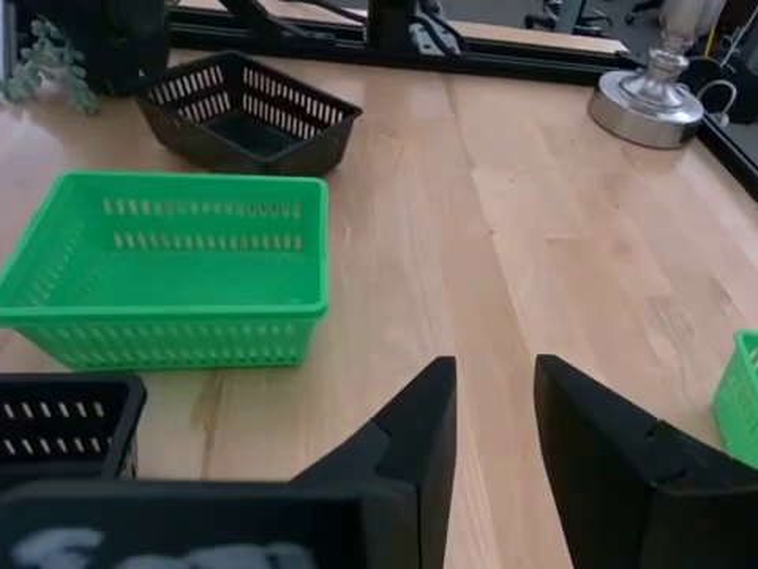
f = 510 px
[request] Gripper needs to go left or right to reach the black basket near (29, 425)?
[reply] left
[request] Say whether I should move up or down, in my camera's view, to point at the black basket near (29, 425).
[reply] down
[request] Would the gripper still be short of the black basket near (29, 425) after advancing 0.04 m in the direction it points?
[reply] Yes.
